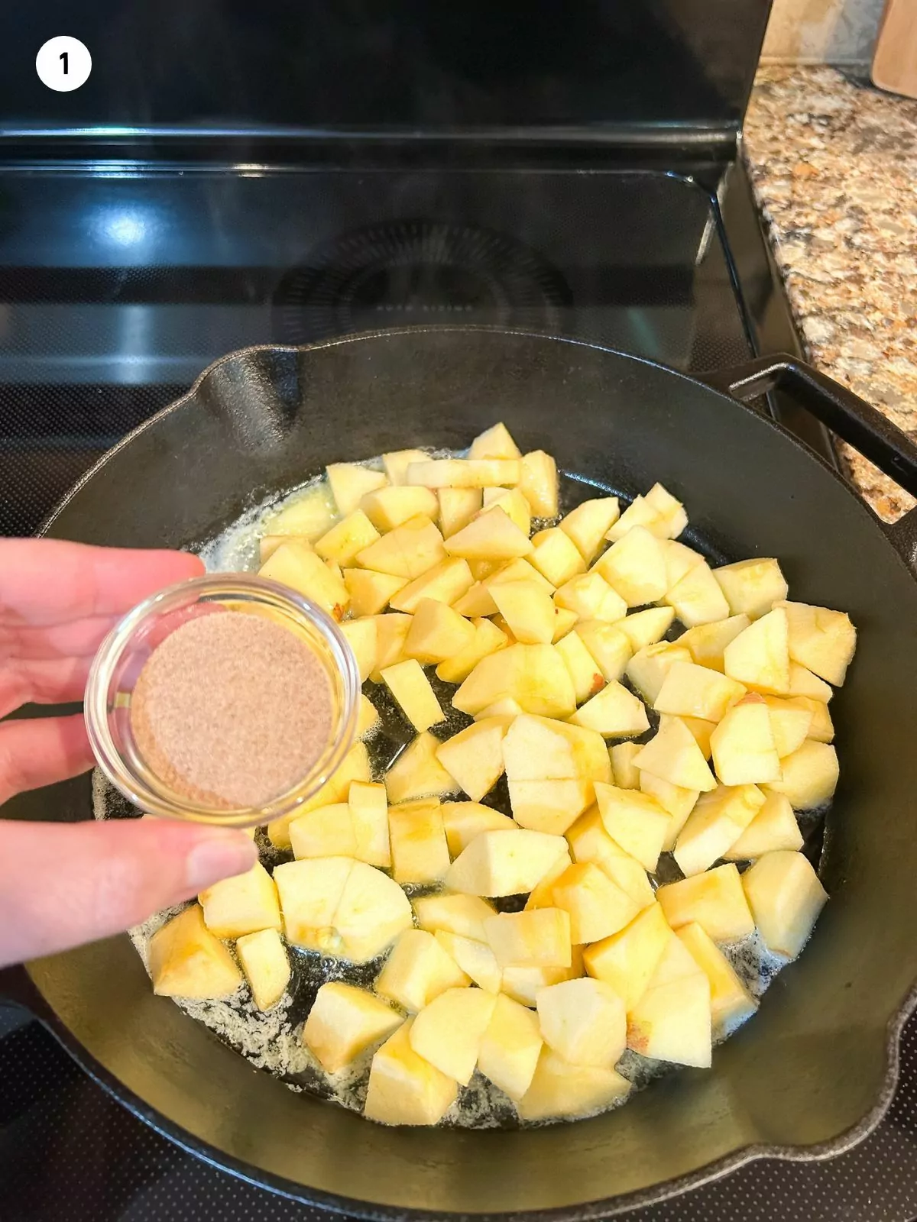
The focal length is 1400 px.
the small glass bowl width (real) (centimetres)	6.2
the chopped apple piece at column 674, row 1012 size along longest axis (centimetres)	2.7
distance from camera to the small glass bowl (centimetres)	32.6
